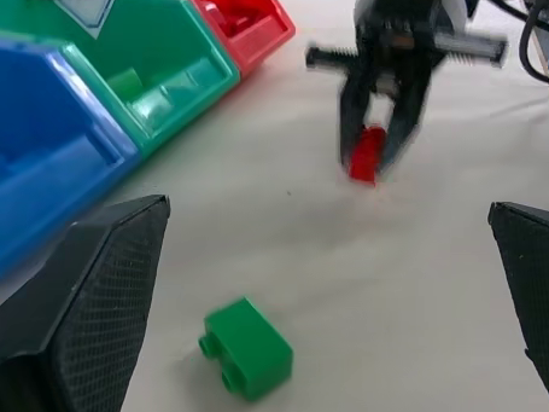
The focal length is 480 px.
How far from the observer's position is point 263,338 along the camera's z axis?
0.542ft

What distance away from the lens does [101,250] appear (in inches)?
2.80

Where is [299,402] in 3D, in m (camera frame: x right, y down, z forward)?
(0.009, 0.067, 0.162)

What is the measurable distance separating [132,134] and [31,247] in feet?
0.245

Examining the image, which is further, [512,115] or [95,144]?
[512,115]

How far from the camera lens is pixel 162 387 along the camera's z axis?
0.552 feet

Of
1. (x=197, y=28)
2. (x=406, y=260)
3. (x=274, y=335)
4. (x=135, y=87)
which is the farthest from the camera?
(x=197, y=28)

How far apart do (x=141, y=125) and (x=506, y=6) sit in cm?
26.7

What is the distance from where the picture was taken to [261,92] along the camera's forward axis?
364mm

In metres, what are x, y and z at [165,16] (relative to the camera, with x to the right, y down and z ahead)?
(-0.074, -0.129, 0.320)

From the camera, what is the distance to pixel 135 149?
233 millimetres

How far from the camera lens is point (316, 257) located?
21.9cm

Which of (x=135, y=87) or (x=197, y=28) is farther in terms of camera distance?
(x=197, y=28)

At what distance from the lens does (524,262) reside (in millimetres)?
87

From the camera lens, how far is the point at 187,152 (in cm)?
29.2

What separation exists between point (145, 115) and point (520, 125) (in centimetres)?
25.5

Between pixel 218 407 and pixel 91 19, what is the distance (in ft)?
0.971

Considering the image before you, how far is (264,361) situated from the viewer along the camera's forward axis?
15.8 cm

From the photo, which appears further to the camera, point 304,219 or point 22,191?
point 304,219

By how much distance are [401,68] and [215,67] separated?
126mm

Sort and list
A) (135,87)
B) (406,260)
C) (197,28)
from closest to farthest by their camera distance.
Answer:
(406,260) < (135,87) < (197,28)

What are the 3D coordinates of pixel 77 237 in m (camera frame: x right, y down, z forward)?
(-0.030, 0.005, 0.075)

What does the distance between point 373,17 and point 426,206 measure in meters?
0.101
